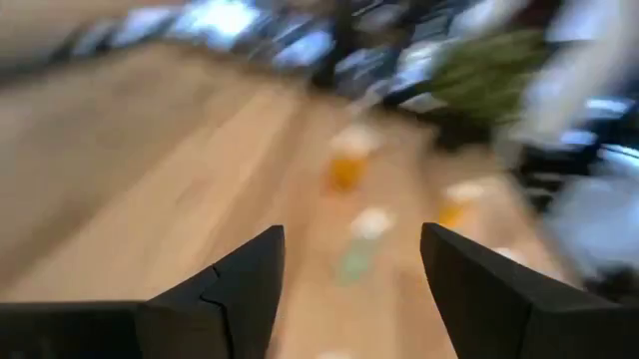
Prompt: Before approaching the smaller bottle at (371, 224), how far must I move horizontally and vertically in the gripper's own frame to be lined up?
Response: 4.4 cm right, 11.3 cm down.

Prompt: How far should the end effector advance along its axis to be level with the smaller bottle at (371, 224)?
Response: 22.8 cm.

